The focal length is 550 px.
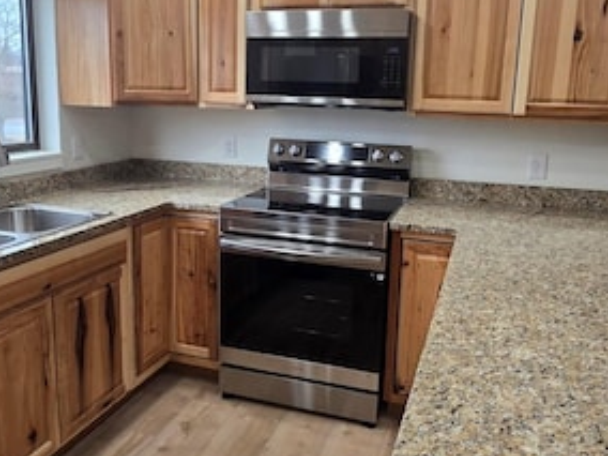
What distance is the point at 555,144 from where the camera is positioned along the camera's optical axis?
2.50m

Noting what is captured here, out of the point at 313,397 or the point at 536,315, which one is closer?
the point at 536,315

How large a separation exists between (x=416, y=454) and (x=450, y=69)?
6.14 ft

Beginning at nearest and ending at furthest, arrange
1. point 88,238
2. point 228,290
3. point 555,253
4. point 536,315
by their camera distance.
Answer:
point 536,315, point 555,253, point 88,238, point 228,290

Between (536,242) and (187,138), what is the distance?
1992mm

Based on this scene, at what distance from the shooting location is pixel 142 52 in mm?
2593

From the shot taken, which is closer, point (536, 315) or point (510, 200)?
point (536, 315)

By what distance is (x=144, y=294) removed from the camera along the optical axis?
101 inches

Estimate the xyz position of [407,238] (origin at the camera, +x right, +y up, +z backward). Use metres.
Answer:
(0.43, -0.03, -2.28)

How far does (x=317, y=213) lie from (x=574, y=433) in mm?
1697

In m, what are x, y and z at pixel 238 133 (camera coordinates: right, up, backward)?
(-0.36, 0.53, -3.02)

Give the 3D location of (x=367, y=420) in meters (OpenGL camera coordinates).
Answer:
(0.28, -0.81, -2.47)

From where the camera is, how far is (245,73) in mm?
2579

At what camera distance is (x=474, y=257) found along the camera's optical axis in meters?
1.75

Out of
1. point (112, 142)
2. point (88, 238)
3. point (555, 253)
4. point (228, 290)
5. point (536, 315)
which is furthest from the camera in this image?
point (112, 142)

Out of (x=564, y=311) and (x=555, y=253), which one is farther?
(x=555, y=253)

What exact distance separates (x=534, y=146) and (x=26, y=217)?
2.28 metres

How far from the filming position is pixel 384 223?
2.28 metres

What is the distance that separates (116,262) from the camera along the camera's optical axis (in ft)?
7.67

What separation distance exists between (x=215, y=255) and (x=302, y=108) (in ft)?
2.87

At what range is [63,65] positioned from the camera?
267cm

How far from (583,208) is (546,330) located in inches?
60.0

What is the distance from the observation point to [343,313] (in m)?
2.40
